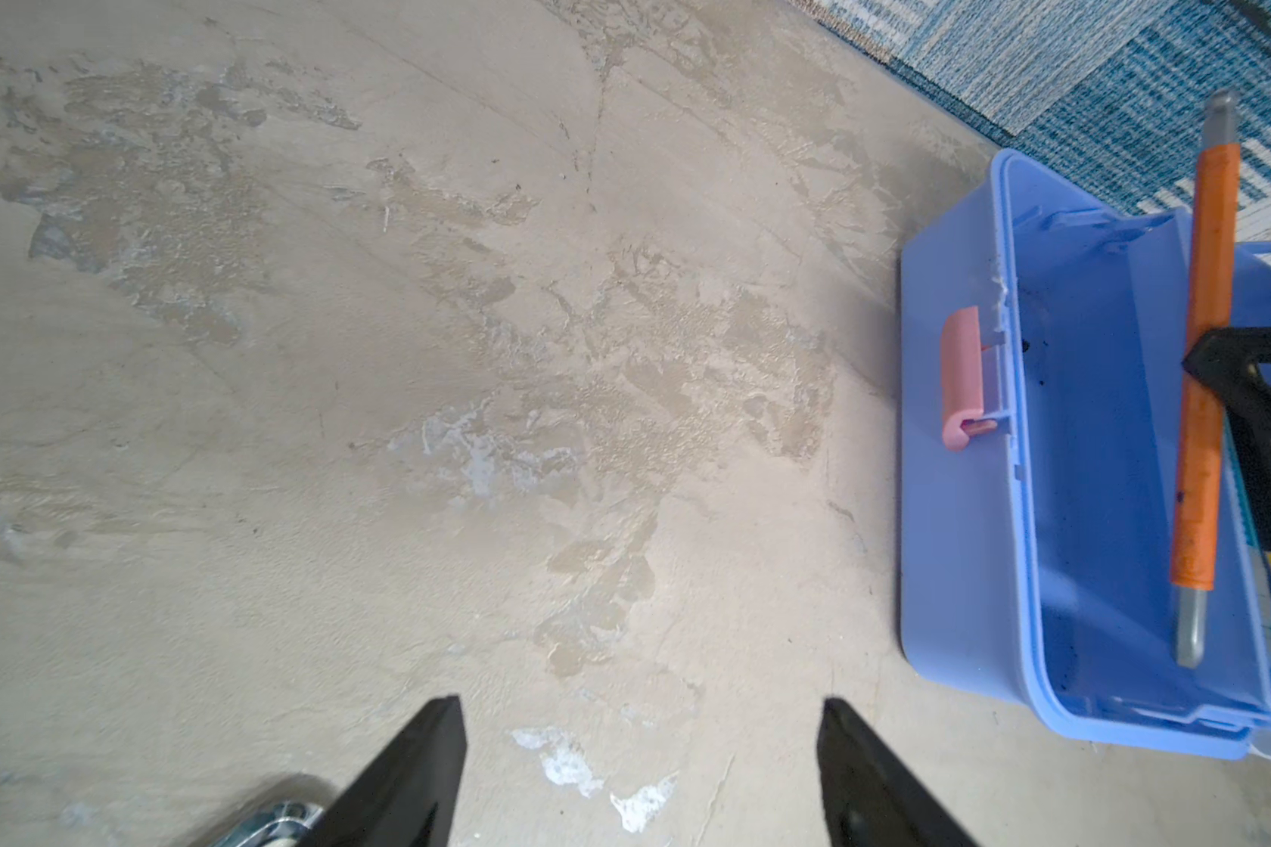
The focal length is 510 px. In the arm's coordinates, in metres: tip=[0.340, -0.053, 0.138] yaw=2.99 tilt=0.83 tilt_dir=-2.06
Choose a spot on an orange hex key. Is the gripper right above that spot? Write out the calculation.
Orange hex key: pixel (1203, 393)
Spot straight below the gripper: (527, 667)
Error right in the image ≈ 0.236 m
Error up in the image ≈ 0.094 m
Image right, in the arm's axes = (cos(yaw), sin(yaw)) = (cos(2.99), sin(2.99)) = (-0.989, 0.151)
Image up, in the arm's axes = (-sin(yaw), cos(yaw)) = (-0.151, -0.989)
Move = error right × image right + error up × image up = 0.236 × (-0.989, 0.151) + 0.094 × (-0.151, -0.989) = (-0.248, -0.057) m
Target = tip + move = (0.340, -0.053) + (-0.248, -0.057) = (0.092, -0.110) m
Distance to move = √((-0.248)² + (-0.057)²) = 0.254 m
Lined up (within 0.02 m)? 0.254 ≥ 0.02, so no
